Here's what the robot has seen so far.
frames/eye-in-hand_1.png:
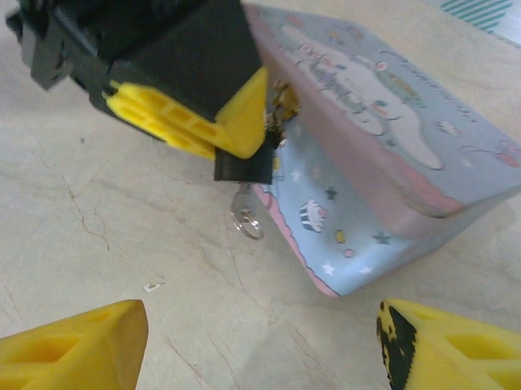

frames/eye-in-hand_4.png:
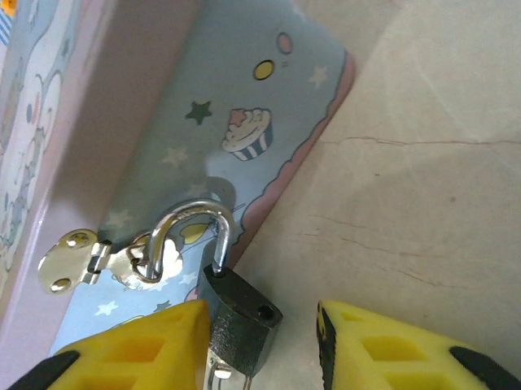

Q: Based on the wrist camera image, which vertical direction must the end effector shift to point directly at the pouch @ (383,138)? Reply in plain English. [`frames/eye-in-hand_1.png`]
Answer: Up, in its own frame.
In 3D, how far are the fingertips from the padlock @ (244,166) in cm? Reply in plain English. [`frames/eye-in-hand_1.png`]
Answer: Looks like 7.7cm.
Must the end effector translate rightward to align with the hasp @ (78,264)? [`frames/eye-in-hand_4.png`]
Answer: No
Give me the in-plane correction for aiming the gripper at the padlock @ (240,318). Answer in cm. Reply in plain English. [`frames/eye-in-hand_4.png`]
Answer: 0.6cm to the left and 0.4cm down in the gripper frame.
